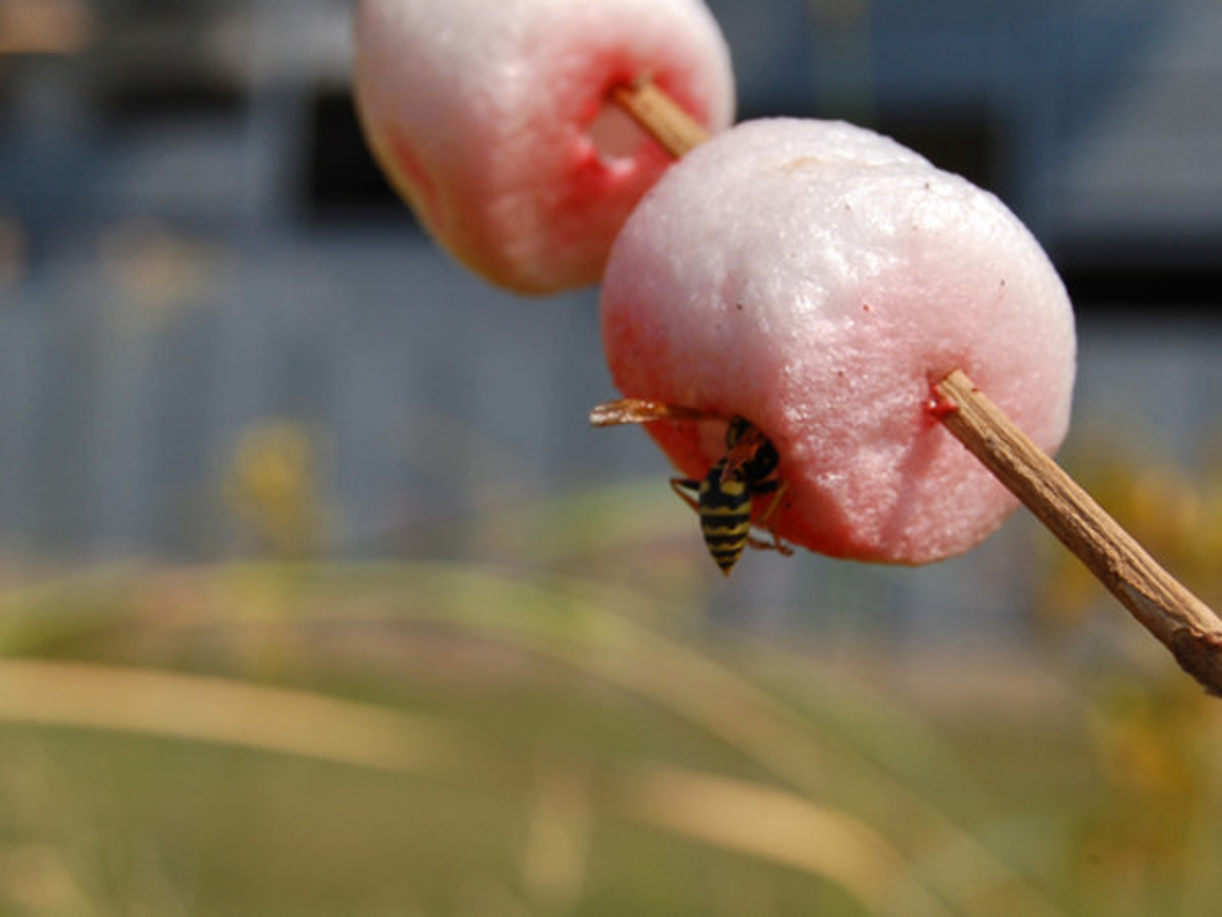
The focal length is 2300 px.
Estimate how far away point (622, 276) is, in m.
0.204
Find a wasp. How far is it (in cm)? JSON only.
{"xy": [719, 479], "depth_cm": 20.4}
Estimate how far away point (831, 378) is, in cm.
19.6
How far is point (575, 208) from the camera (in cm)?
24.5
